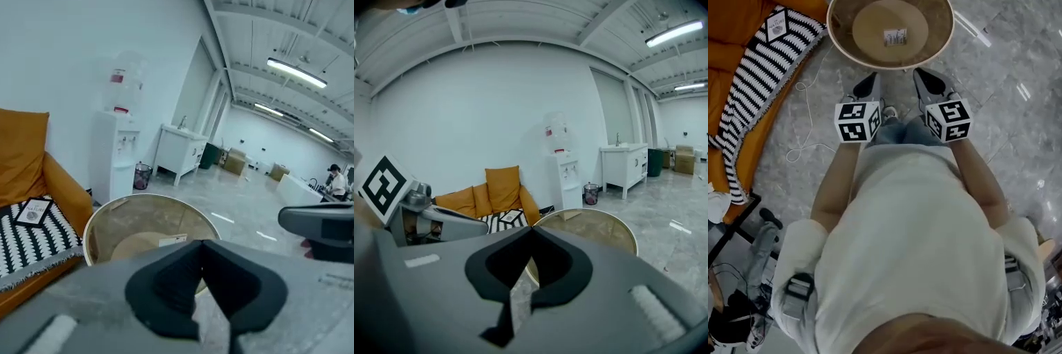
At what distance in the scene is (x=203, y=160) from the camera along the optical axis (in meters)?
2.841

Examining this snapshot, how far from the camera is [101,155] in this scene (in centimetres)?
98.2

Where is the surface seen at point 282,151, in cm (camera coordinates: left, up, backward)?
(-395.0, 95.3, -400.4)

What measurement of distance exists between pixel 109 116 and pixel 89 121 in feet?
0.707

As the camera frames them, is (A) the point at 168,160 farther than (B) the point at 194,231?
Yes

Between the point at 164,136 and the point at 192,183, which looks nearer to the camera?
the point at 164,136

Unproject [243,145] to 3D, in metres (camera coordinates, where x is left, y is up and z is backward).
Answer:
(-2.547, 1.221, -4.585)

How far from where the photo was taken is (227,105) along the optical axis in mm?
4066

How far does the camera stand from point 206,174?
8.850ft

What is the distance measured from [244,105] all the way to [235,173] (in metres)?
2.859

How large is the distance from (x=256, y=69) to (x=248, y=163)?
333.8 centimetres

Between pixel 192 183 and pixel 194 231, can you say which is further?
pixel 192 183

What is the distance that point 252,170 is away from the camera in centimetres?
444.3

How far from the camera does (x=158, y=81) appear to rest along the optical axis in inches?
51.35

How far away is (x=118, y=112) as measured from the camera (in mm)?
894

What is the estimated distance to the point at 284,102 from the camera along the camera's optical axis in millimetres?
2974

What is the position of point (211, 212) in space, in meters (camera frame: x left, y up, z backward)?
(-0.415, -0.438, -1.525)

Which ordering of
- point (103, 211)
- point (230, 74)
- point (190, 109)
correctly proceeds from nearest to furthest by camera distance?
point (103, 211), point (190, 109), point (230, 74)

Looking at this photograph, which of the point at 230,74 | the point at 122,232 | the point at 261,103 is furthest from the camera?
the point at 261,103

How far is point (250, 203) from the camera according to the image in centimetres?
198.4

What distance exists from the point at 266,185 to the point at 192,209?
3.398m

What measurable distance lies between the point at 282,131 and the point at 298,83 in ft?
7.964

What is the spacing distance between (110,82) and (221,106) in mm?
3992
